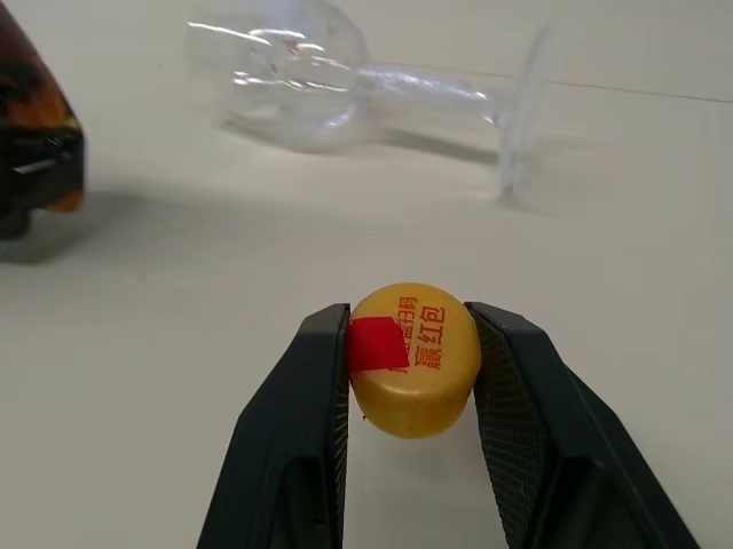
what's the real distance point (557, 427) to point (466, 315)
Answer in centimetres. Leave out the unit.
3.2

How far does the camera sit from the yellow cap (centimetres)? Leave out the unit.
8.3

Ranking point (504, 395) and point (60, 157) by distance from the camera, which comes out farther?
point (60, 157)

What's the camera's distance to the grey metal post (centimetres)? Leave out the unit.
not in view

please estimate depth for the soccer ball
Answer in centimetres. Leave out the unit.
not in frame

